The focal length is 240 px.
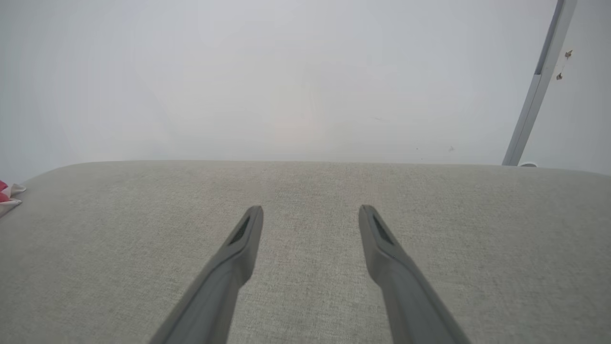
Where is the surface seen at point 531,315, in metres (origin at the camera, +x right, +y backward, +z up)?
(0.144, -0.141, -0.091)

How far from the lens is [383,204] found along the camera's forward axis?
235 millimetres

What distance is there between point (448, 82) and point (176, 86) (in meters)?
0.53

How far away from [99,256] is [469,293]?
1.026 feet

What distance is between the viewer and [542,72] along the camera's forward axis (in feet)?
1.22

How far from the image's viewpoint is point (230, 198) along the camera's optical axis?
26.9 cm

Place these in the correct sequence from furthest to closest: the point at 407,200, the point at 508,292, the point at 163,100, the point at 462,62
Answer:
the point at 163,100, the point at 462,62, the point at 407,200, the point at 508,292

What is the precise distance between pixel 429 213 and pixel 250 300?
6.79 inches

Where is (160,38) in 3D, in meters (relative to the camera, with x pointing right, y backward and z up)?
(-0.283, -0.456, 0.261)

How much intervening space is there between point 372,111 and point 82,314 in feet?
1.53

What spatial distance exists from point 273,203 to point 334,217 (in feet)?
0.22

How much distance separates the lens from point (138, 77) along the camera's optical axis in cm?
50.8

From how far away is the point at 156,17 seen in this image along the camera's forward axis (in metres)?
0.43

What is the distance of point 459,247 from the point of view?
18.7 cm

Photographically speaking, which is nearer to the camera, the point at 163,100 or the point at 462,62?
the point at 462,62

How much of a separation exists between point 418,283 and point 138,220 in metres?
0.29

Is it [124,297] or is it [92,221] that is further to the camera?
[92,221]

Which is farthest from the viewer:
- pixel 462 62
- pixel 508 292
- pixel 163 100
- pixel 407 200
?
pixel 163 100

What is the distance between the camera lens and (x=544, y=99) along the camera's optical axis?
1.296 ft

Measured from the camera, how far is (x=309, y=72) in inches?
17.24

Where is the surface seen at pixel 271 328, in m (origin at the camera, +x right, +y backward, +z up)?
(-0.021, -0.150, -0.101)

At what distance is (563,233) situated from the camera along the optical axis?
0.19 metres

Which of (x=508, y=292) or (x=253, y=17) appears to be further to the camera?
(x=253, y=17)
